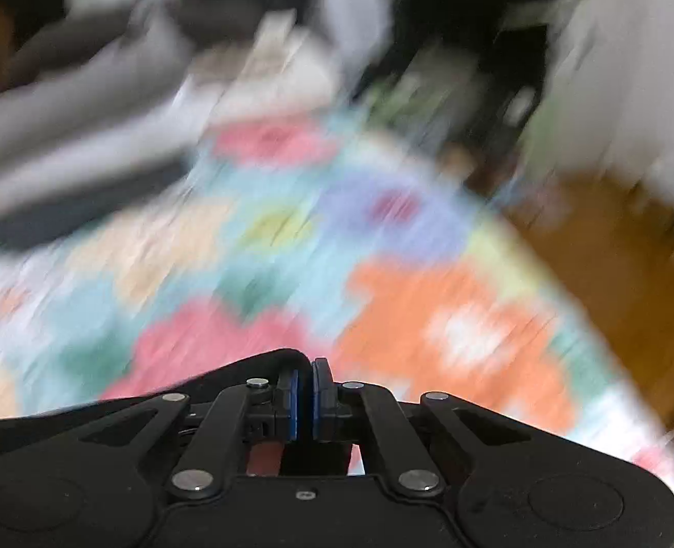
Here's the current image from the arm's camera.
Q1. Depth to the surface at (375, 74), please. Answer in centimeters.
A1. 115.1 centimeters or so.

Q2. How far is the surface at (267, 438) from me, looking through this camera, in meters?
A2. That's 0.091 meters.

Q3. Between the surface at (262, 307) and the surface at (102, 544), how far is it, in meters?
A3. Around 0.239 meters.

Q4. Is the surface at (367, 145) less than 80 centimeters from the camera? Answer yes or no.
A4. Yes.

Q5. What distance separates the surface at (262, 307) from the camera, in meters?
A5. Somewhere near 0.272 meters.

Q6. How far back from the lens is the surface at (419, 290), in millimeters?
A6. It's roughly 303 millimeters from the lens.

